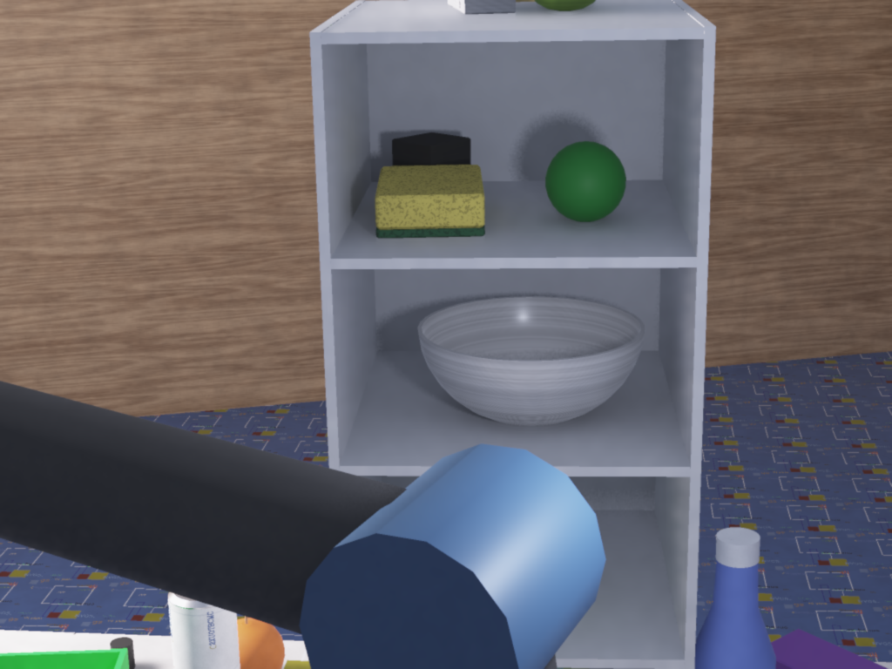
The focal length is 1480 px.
The z-distance from the camera to the sponge at x=429, y=201 is 100.6cm.
Of the surface at x=789, y=635 and the surface at x=874, y=79, the shallower in depth is the surface at x=789, y=635.
Seen from the camera, the surface at x=248, y=504 lies at a depth of 52.5cm.
The ball at x=585, y=181 is at a depth of 101.7cm.
Ranking the surface at x=345, y=10 and the surface at x=162, y=598 by depth, the farther comes out as the surface at x=162, y=598.
Along the camera's viewing axis, the bowl at x=531, y=339 is 116.2cm out.
The depth at the surface at x=535, y=89 is 117.9cm.
